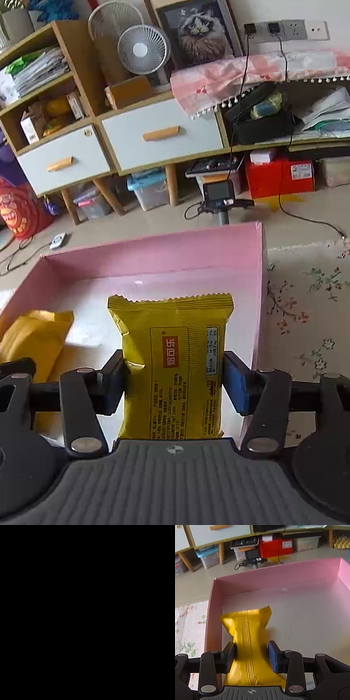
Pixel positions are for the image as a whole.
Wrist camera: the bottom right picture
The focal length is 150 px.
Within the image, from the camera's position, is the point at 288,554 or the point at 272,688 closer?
the point at 272,688

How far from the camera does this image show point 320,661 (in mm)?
87

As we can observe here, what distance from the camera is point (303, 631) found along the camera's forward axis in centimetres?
21.1

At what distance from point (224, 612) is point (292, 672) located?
0.621 ft

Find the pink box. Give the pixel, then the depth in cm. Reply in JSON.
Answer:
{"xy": [292, 575], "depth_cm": 26.5}

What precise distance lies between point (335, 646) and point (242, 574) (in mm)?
187

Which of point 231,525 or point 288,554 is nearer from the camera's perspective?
point 231,525

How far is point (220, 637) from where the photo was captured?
0.21 metres

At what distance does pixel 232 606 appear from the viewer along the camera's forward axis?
25.3 centimetres

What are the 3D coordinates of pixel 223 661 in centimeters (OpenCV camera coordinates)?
(-2.6, 3.5, 9.8)

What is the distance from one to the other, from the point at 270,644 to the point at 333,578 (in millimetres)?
226

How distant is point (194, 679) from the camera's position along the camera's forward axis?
17.5 centimetres

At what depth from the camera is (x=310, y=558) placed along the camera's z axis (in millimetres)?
963

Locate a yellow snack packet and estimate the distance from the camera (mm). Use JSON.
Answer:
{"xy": [247, 629], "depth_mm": 155}

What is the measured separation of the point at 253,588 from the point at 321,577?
13.6 centimetres

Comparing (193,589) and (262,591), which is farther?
(193,589)

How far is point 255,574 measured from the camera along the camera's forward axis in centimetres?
25.3

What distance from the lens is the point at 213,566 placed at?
99.7 cm

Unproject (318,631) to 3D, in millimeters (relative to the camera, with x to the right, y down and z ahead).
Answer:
(83, 28, 209)
